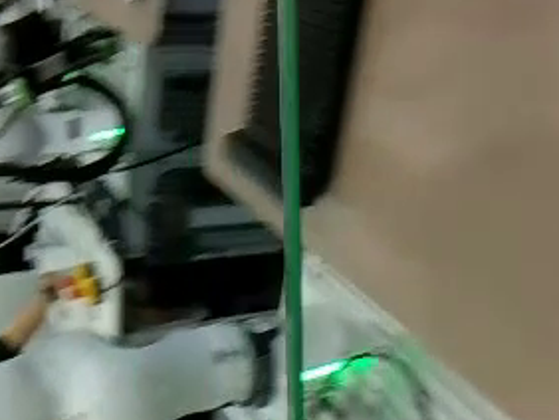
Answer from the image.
the spot at pixel <419, 177> camera distance: 62.4 cm
depth at the spot at pixel <262, 248>: 243.7 cm
depth to the spot at pixel <42, 236>: 269.0 cm
depth margin the spot at pixel <226, 66> over the spot at pixel <341, 203>: 21.3 cm
3D dist the spot at pixel <42, 236> to the spot at pixel <341, 203>: 219.4 cm
